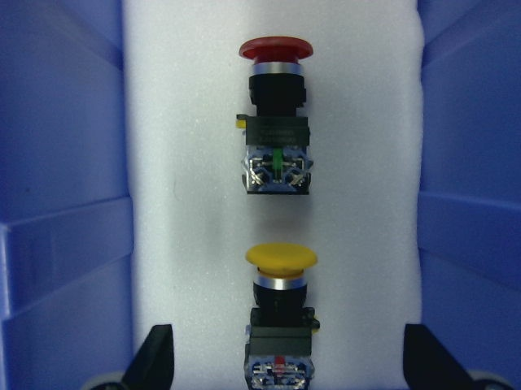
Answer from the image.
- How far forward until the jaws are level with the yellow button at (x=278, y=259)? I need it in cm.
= 3.6
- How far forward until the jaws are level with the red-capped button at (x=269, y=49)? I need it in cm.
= 4.0
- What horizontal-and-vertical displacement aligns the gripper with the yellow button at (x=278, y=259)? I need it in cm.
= 0.5 to the left / 2.1 up
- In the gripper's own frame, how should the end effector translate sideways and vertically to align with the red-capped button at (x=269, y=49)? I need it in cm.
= 1.0 to the left / 12.6 up
